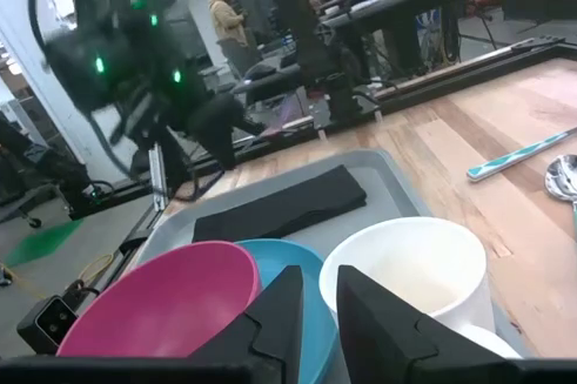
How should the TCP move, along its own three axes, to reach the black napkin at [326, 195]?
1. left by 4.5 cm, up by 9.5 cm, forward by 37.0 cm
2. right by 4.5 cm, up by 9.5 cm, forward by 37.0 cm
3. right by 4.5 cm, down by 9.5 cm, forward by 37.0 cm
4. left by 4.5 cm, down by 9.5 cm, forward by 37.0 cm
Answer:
3
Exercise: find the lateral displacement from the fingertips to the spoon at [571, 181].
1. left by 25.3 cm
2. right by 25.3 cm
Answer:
2
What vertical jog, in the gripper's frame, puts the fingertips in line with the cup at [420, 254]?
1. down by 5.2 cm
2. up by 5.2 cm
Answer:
1
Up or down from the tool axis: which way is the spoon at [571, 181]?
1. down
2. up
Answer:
1
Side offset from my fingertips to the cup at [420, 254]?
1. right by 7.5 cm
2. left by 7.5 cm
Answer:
1
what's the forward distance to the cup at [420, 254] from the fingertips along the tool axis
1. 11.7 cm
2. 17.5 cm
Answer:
1
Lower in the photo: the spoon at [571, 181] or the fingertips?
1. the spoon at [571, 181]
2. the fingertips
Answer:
2
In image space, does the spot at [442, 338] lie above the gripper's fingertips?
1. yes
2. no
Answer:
2
